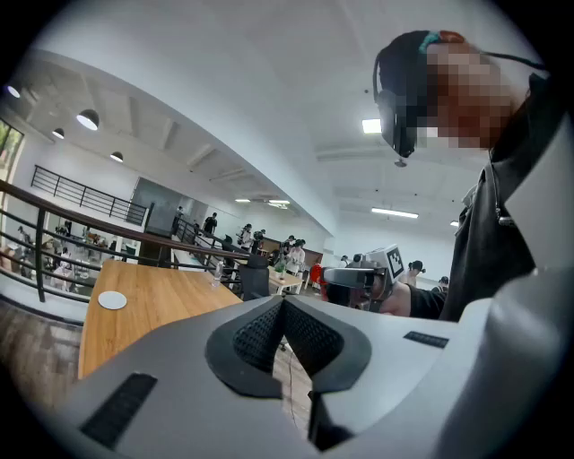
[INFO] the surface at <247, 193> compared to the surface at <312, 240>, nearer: the surface at <312, 240>
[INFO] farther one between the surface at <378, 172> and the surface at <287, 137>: the surface at <378, 172>
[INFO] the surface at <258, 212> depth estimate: 6.26 meters
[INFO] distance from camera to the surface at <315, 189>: 2.81 meters
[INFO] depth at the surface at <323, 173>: 2.93 meters
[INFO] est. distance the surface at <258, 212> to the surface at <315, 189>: 3.95 meters
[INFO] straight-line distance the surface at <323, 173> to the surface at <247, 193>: 3.93 meters
